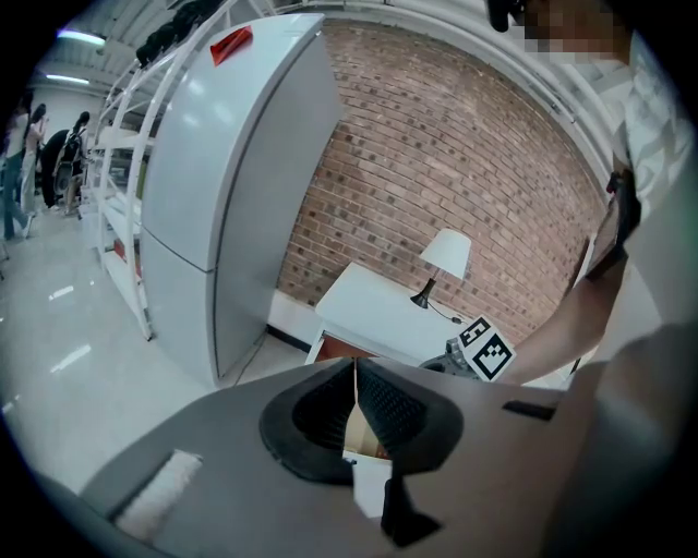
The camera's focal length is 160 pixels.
Find which of the spot at (440,187) and the spot at (438,346) lies farther from the camera.
spot at (440,187)
What distance is the spot at (252,359) from the camera at? [cm] Digits only.
87.6
Say the depth of the spot at (370,134). [cm] Digits only.
74.8
Where along the depth axis is the spot at (235,199), counting from the camera? [cm] Digits only.
39.5
Range to the spot at (392,367)? [cm] Digits only.
8.5
